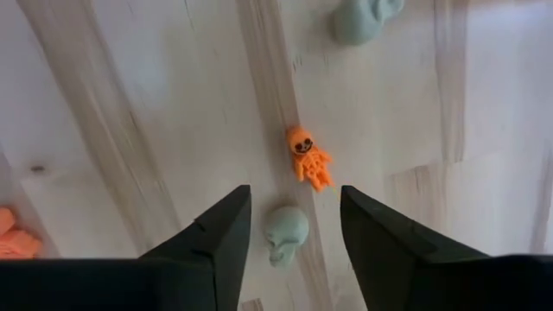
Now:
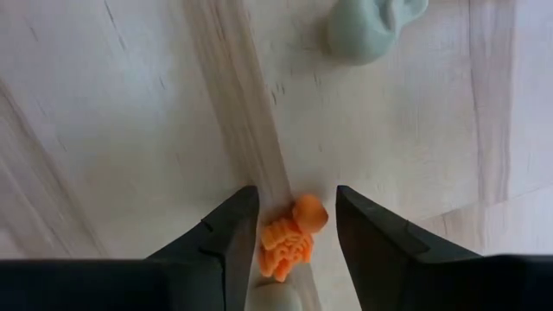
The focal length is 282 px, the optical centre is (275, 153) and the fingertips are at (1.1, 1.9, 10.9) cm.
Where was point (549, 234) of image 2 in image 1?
[494, 190]
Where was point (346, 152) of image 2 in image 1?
[345, 115]
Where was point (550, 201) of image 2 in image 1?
[494, 164]
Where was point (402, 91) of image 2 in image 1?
[386, 69]
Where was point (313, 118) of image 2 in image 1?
[321, 85]
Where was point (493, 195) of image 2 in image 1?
[453, 155]
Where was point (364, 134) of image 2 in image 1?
[358, 101]
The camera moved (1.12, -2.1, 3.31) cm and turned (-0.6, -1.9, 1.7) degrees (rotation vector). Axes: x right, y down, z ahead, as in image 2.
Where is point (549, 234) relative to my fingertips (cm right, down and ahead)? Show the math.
Match in image 1: (494, 190)
Lens distortion: small
With the camera's turn undone = (494, 190) rotated by (0.6, 1.9, -1.7) degrees = (510, 181)
Parallax in y = 181 - 234 = -53 px
Pixels from centre = 181 - 153 = 28 px
Depth = (focal length * move down - pixels from centre * move ahead) / parallax = (282 * (-2.1) - 28 * 3.31) / (-53) = (-592.2 - 92.68) / (-53) = -684.88 / (-53) = 12.9 cm
Right of the camera: about 12.7 cm
Down from the camera: about 3.7 cm
From the fingertips = (right, down, depth) - fingertips = (12.7, 3.7, 12.9) - (1.1, 1.9, 10.9) = (11.6, 1.8, 2.0) cm
If I closed now, would that point be between the fingertips? no
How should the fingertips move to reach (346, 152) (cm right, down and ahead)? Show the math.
Match in image 1: (345, 115)
Lens distortion: small
With the camera's turn undone = (345, 115) rotated by (0.6, 1.9, -1.7) degrees = (354, 109)
Parallax in y = 109 - 152 = -43 px
Pixels from centre = 109 - 153 = -44 px
Depth = (focal length * move down - pixels from centre * move ahead) / parallax = (282 * (-2.1) - (-44) * 3.31) / (-43) = (-592.2 - (-145.64)) / (-43) = -446.56 / (-43) = 10.4 cm
Right of the camera = (x - centre x) * depth / focal length = (346 - 275) * 10.4 / 282 = 2.6 cm
Down from the camera = (y - centre y) * depth / focal length = (152 - 153) * 10.4 / 282 = 0.0 cm
From the fingertips = (right, down, depth) - fingertips = (2.6, 0.0, 10.4) - (1.1, 1.9, 10.9) = (1.5, -1.9, -0.5) cm
If I closed now, would that point be between the fingertips? no
